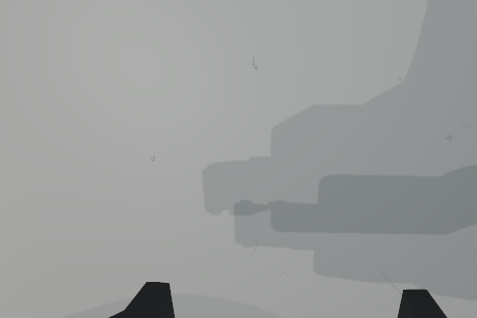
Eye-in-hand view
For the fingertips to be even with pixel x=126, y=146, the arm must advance 2 inches.
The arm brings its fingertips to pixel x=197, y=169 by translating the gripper 2 inches left, 1 inch up and 2 inches forward.
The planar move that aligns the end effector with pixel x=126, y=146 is 3 inches left and 1 inch up.
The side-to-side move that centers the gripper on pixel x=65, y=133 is 4 inches left.
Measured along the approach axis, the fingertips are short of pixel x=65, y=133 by 2 inches.
